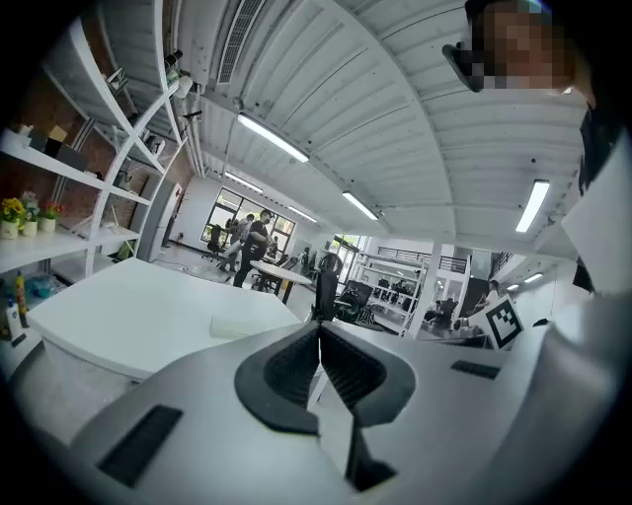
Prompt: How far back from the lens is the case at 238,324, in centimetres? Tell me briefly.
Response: About 41.5 cm.

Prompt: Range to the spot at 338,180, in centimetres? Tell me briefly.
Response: Approximately 295.4 cm.

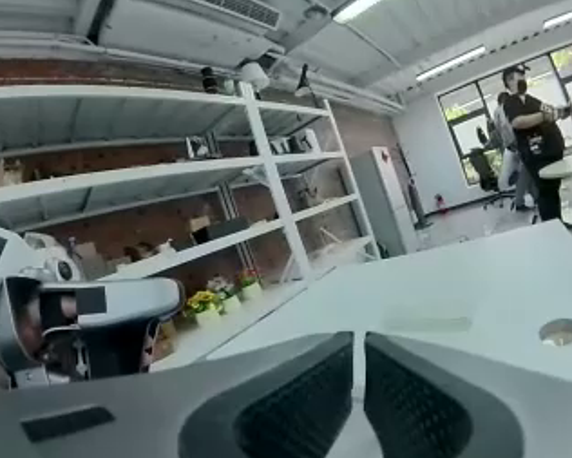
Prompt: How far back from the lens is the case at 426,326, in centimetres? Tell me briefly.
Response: About 41.2 cm.

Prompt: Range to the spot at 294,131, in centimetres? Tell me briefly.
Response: Approximately 281.7 cm.

